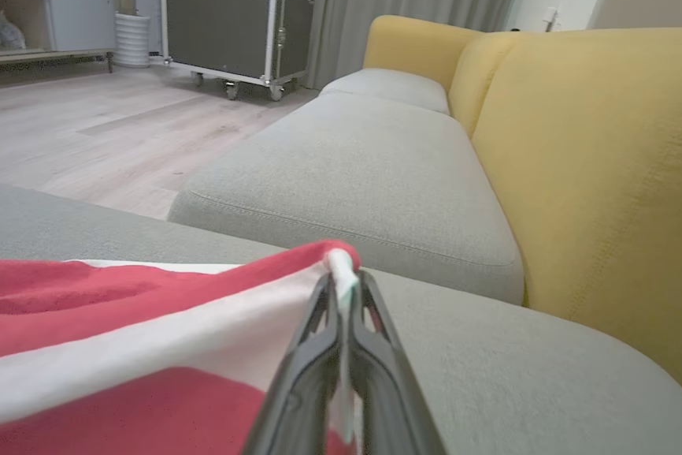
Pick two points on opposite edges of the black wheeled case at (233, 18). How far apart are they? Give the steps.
True size: about 106.1 cm
Opposite edges: (163, 18), (312, 18)
Apparent size = 312 - 163 = 149 px
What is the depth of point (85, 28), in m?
2.36
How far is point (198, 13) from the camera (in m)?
2.34
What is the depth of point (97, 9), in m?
2.39
